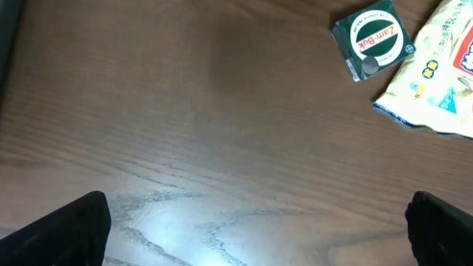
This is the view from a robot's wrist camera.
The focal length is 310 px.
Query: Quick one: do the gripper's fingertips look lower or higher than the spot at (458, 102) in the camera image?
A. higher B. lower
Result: B. lower
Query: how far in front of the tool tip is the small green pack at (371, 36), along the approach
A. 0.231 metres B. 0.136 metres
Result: A. 0.231 metres
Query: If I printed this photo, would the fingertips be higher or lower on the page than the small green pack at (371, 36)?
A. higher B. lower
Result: B. lower
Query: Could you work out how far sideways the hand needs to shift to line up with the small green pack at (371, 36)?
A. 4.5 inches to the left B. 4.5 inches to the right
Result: B. 4.5 inches to the right
